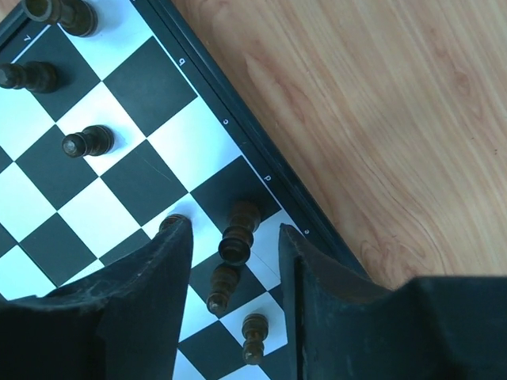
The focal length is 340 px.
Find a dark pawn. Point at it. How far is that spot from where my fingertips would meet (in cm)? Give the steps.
Where the fingertips would meet: at (234, 229), depth ≈ 14.9 cm
Dark pawn: at (89, 142), depth ≈ 15.8 cm
Ahead = object depth - fingertip depth = 15.8 - 14.9 = 0.9 cm
Right of the fingertips ≈ -6.8 cm
Down from the fingertips ≈ -3.9 cm
Straight-line distance = √(ahead² + right² + down²) = √(0.9² + (-6.8)² + (-3.9)²) = 7.9 cm
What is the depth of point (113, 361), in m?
0.068
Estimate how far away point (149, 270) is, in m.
0.091
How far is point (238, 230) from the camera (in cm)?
14.7
